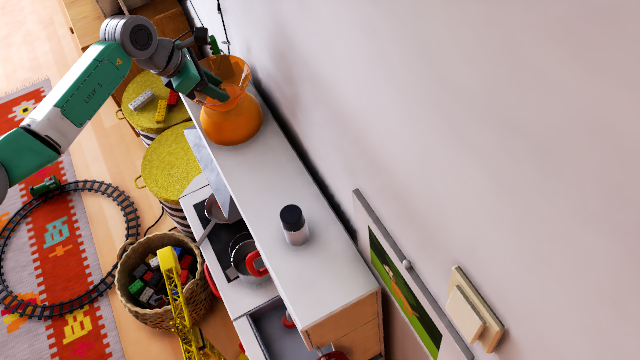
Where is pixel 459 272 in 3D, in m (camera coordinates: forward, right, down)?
(0.578, 0.149, 0.098)

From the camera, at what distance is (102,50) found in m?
0.879

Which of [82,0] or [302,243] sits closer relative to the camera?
[302,243]

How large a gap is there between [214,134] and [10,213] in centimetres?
164.6

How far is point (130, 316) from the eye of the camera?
6.605 ft

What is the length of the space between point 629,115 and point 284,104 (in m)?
0.867

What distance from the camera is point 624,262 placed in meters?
0.321

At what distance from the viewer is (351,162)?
810 millimetres

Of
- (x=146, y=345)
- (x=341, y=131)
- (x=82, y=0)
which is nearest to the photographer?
(x=341, y=131)

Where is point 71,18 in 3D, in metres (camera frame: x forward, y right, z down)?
(2.031, -0.930, -0.604)

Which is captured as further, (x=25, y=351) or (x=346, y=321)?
(x=25, y=351)

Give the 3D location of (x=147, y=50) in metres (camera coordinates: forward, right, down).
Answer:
(0.928, -0.295, -0.221)

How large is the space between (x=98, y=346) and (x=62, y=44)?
1748mm

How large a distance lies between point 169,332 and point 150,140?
70.0cm

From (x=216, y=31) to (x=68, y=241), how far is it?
47.53 inches

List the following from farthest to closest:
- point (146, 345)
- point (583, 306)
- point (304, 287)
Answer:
point (146, 345) > point (304, 287) > point (583, 306)

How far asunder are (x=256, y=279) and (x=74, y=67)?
70.7cm

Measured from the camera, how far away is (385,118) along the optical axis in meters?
0.585

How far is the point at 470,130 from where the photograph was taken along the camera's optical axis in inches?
16.57

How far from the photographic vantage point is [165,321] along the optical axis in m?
1.839

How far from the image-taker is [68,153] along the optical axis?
2.486 metres

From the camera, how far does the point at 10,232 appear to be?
2.271 meters

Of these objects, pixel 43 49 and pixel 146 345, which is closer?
pixel 146 345
